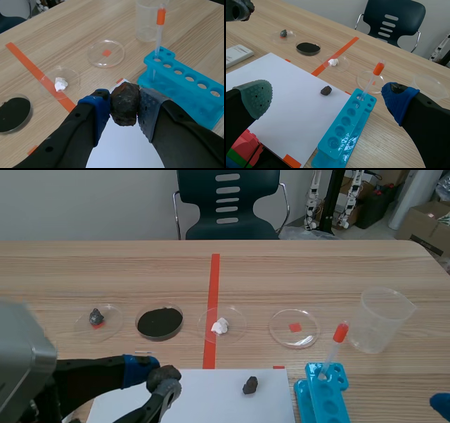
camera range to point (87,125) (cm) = 10.2
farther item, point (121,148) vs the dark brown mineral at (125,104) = point (121,148)
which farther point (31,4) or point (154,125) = point (31,4)
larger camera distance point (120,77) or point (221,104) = point (120,77)
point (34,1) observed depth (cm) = 176.0
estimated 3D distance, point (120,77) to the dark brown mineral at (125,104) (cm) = 25.6
